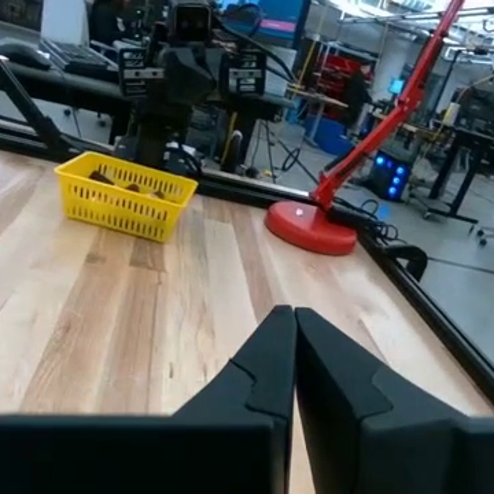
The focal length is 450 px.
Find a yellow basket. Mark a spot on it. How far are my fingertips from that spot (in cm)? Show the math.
Where the fingertips would meet: pixel (295, 325), depth: about 10.9 cm
Yellow basket: pixel (103, 205), depth: about 51.9 cm
Ahead = object depth - fingertip depth = 51.9 - 10.9 = 41.0 cm
Right of the fingertips: about -18.4 cm
Down from the fingertips: about -7.0 cm
Straight-line distance = sqrt(ahead^2 + right^2 + down^2) = sqrt(41.0^2 + (-18.4)^2 + (-7.0)^2) = 45.5 cm
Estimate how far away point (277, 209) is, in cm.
70.6
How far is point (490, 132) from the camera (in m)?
4.50
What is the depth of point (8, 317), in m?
0.34
